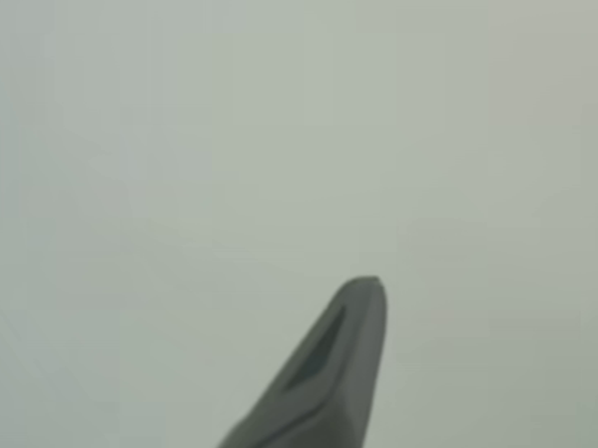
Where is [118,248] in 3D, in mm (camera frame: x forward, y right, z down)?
(516, -114, 17)

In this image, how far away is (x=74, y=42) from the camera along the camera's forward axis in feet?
1.46

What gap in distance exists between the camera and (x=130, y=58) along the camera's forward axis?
1.456 ft

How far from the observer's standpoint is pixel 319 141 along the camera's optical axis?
0.45m

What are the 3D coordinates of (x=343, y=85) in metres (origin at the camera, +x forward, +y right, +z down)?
(0.426, 0.027, -0.080)

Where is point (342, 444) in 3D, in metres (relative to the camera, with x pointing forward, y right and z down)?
(0.089, 0.005, 0.027)

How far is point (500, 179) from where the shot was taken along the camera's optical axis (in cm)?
43.5

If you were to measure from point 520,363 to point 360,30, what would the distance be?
26.6cm

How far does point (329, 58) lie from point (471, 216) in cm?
13.2

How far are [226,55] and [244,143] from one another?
0.05m

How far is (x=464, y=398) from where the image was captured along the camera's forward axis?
53.5cm

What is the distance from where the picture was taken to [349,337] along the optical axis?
0.10 metres

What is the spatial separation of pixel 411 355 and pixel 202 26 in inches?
10.33

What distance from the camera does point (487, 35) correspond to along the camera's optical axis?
0.39 meters

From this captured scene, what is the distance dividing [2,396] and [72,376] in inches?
2.55

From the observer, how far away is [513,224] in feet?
1.47

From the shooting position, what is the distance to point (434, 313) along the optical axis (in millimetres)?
498

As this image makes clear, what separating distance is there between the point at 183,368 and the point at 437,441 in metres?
0.20
